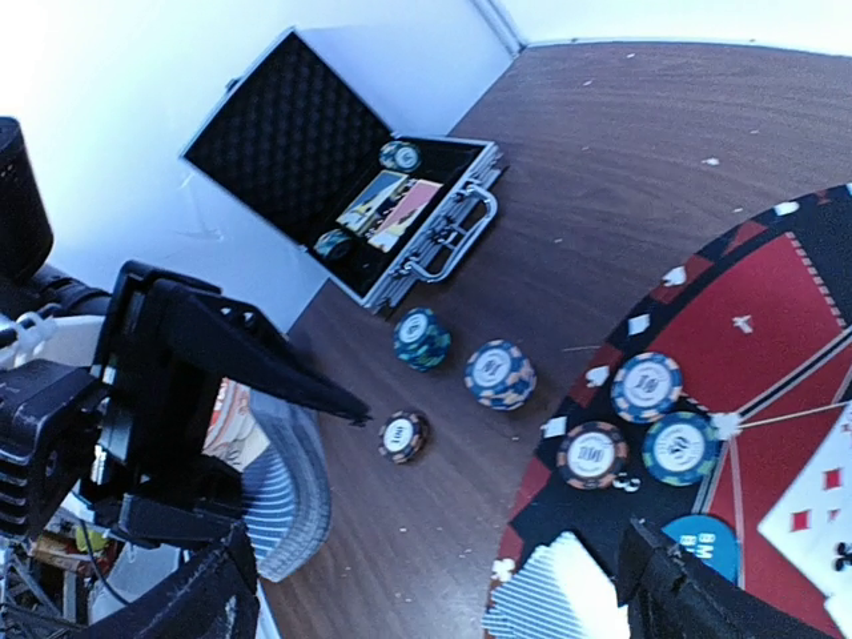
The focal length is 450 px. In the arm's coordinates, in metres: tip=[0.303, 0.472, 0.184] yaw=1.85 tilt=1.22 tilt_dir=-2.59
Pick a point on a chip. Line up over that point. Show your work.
Chip: pixel (593, 451)
Where the gripper would land: (626, 586)
Gap right in the image ≈ -0.003 m
Gap up in the image ≈ 0.078 m
Image right, in the arm's axes = (cos(yaw), sin(yaw)) = (cos(1.85), sin(1.85)) = (-0.276, 0.961)
Image up, in the arm's axes = (-sin(yaw), cos(yaw)) = (-0.961, -0.276)
Move = gap right · image right + gap up · image up = -0.003 · (-0.276, 0.961) + 0.078 · (-0.961, -0.276) = (-0.074, -0.024) m
New position = tip + move = (0.303, 0.472) + (-0.074, -0.024) = (0.229, 0.448) m
Distance to move = √((-0.074)² + (-0.024)²) = 0.078 m
Lined up before moving (within 0.02 m)? 0.078 ≥ 0.02, so no
